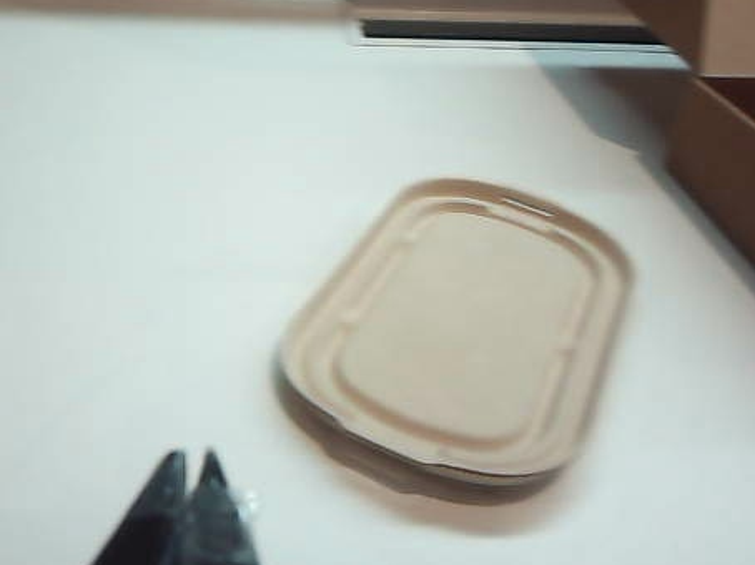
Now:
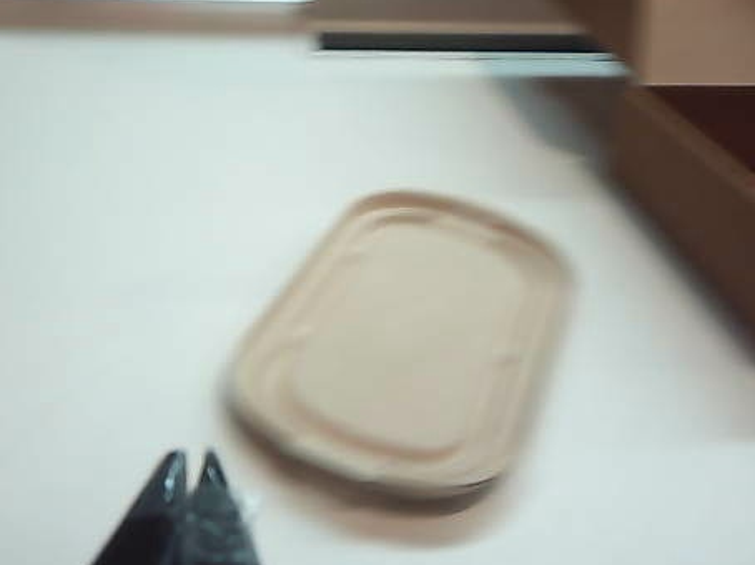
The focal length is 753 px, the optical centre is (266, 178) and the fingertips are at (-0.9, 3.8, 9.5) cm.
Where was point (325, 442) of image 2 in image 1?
[378, 427]
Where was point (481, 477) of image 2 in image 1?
[544, 467]
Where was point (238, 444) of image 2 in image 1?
[288, 427]
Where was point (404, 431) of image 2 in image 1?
[462, 417]
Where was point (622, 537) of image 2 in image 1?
[692, 535]
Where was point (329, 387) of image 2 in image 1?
[381, 373]
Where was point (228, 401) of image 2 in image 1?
[278, 384]
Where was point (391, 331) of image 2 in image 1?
[446, 319]
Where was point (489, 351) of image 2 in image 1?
[550, 341]
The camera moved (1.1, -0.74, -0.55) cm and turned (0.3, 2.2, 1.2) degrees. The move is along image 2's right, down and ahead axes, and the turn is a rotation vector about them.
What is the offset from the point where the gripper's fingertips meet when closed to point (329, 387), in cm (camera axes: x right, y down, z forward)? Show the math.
In image 1: (381, 373)
Lens distortion: small
With the camera's turn undone = (381, 373) rotated by (-0.3, -2.2, -1.2) degrees = (356, 374)
Parallax in x = 356 − 329 = 27 px
Pixels from centre = 356 − 266 = 90 px
Depth = (focal length × move right − pixels from centre × move ahead) ÷ parallax = (753 × 1.1 − 90 × (-0.55)) ÷ 27 = (828.3 − (-49.5)) ÷ 27 = 877.8 ÷ 27 = 32.5 cm
Right of the camera = (x − centre x) × depth ÷ focal length = (329 − 266) × 32.5 ÷ 753 = 2.7 cm
Down from the camera = (y − centre y) × depth ÷ focal length = (387 − 178) × 32.5 ÷ 753 = 9.0 cm
Offset = (right, down, depth) − fingertips = (2.7, 9.0, 32.5) − (-0.9, 3.8, 9.5) = (3.6, 5.2, 23.0) cm
Would the fingertips close on that exact spot? no
